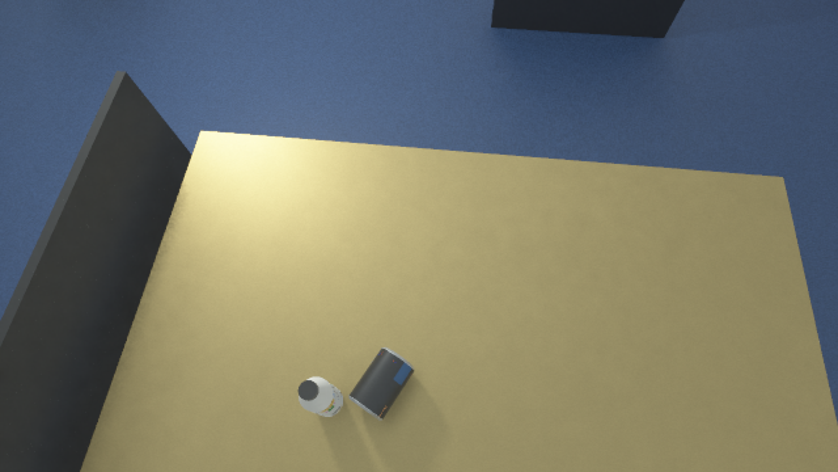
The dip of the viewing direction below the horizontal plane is 66 deg.
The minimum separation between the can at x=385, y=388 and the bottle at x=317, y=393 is 1.7 cm.
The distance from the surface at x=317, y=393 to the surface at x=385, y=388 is 13.5 cm.
